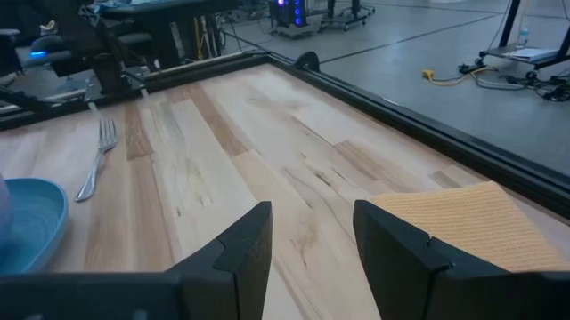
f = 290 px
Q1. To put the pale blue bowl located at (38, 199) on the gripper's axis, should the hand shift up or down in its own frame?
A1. down

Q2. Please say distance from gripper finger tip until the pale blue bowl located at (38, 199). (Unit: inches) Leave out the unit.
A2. 14.9

